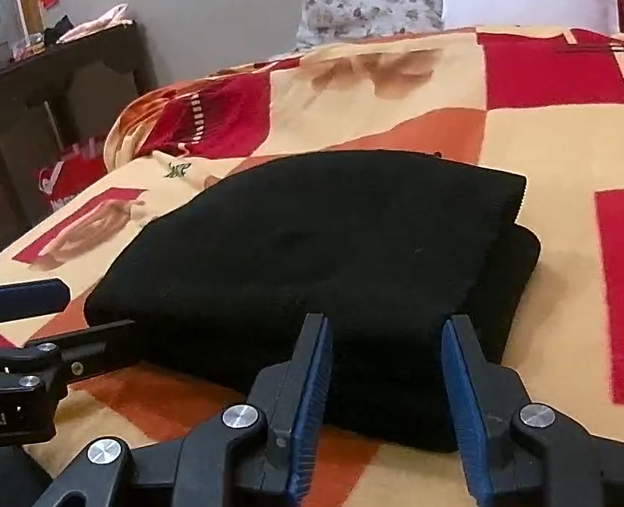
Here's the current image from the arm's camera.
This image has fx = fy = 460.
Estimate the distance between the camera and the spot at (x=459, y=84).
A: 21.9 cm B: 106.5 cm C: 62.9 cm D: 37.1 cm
D: 37.1 cm
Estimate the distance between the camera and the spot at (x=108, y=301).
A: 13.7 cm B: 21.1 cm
B: 21.1 cm
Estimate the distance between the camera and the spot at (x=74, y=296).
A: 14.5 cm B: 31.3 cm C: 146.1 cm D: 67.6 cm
B: 31.3 cm
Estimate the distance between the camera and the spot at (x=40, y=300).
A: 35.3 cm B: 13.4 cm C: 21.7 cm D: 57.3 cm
C: 21.7 cm
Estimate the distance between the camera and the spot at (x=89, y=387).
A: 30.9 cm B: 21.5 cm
B: 21.5 cm
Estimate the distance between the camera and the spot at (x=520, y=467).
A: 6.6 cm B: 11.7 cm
A: 6.6 cm
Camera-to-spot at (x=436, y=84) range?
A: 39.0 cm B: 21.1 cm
A: 39.0 cm
